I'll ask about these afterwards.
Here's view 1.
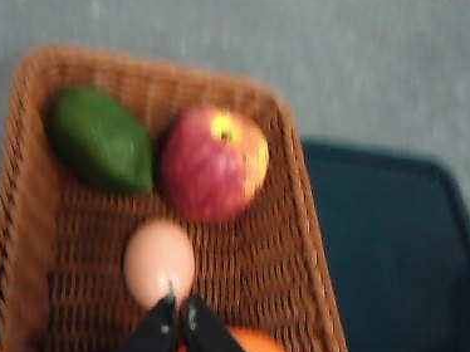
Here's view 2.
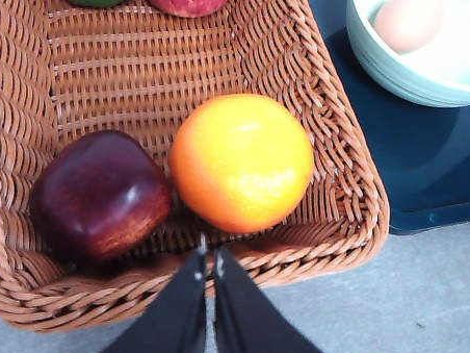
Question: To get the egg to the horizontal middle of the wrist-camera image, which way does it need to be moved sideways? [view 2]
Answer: left

